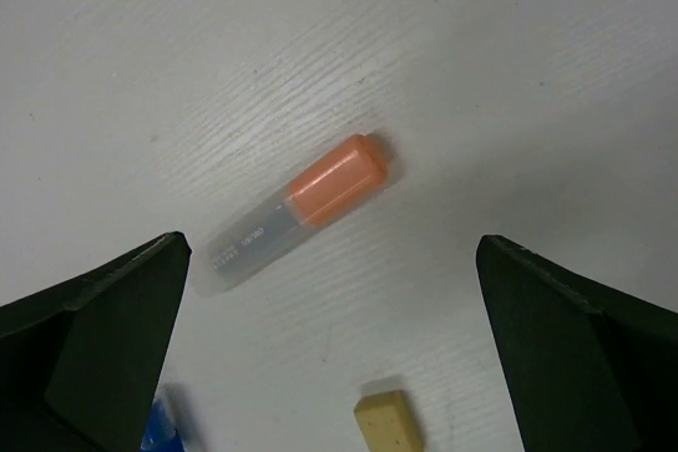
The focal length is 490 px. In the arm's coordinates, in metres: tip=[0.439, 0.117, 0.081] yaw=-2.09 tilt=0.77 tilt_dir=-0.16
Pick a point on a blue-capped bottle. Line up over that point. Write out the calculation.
Blue-capped bottle: at (162, 442)
Where the gripper would land: (386, 200)
Gap right in the image ≈ -0.116 m
Gap up in the image ≈ -0.134 m
Image right, in the arm's axes = (cos(yaw), sin(yaw)) = (cos(-2.09), sin(-2.09)) = (-0.496, -0.868)
Image up, in the arm's axes = (-sin(yaw), cos(yaw)) = (0.868, -0.496)
Move = gap right × image right + gap up × image up = -0.116 × (-0.496, -0.868) + (-0.134) × (0.868, -0.496) = (-0.059, 0.167) m
Target = tip + move = (0.439, 0.117) + (-0.059, 0.167) = (0.380, 0.284) m
Length of the move = √((-0.059)² + 0.167²) = 0.177 m
Lined up already (within 0.02 m)? 0.177 ≥ 0.02, so no
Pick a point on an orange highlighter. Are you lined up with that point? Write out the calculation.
Orange highlighter: at (298, 209)
Where the gripper would land: (386, 200)
Gap right in the image ≈ -0.035 m
Gap up in the image ≈ -0.003 m
Image right, in the arm's axes = (cos(yaw), sin(yaw)) = (cos(-2.09), sin(-2.09)) = (-0.496, -0.868)
Image up, in the arm's axes = (-sin(yaw), cos(yaw)) = (0.868, -0.496)
Move = gap right × image right + gap up × image up = -0.035 × (-0.496, -0.868) + (-0.003) × (0.868, -0.496) = (0.015, 0.032) m
Target = tip + move = (0.439, 0.117) + (0.015, 0.032) = (0.454, 0.149) m
Length of the move = √(0.015² + 0.032²) = 0.035 m
Lined up (within 0.02 m)? 0.035 ≥ 0.02, so no
